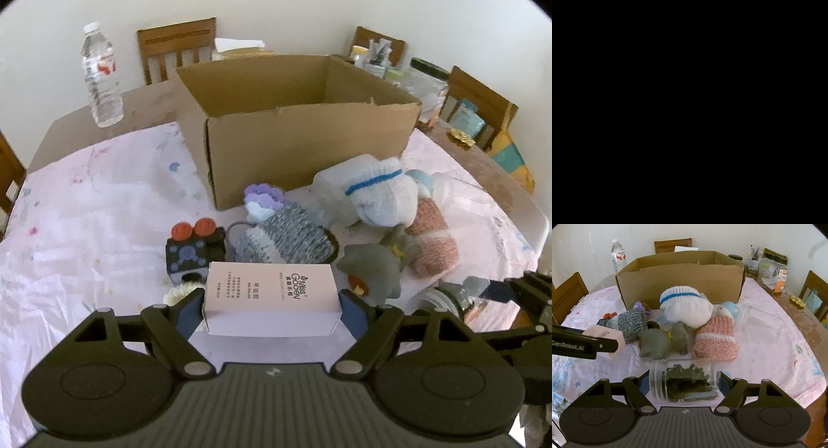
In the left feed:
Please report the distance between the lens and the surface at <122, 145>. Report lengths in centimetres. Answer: 33 centimetres from the camera.
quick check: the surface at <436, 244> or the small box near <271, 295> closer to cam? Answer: Closer: the small box near <271, 295>
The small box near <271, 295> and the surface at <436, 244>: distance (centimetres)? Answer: ~17 centimetres
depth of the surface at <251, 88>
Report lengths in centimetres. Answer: Somewhere near 37 centimetres.
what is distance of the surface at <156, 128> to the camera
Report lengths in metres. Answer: Its depth is about 0.36 metres.
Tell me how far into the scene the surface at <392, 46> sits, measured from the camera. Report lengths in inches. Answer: Estimated at 39 inches.
